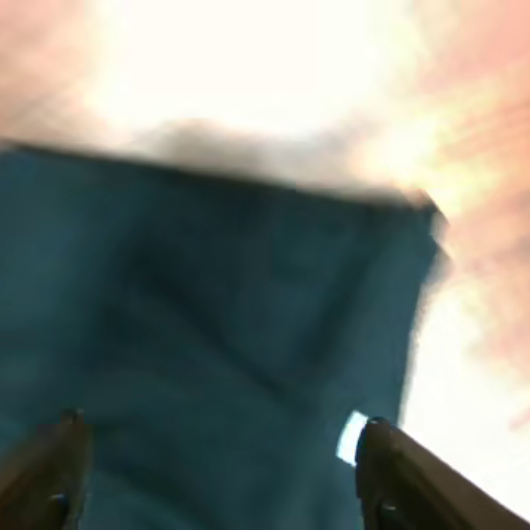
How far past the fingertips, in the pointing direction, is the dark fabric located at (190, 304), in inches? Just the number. 5.5
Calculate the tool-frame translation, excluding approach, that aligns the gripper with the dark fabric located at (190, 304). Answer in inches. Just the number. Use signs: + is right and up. (-0.7, -2.1)
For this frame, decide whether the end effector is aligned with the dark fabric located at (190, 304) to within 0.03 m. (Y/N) N.
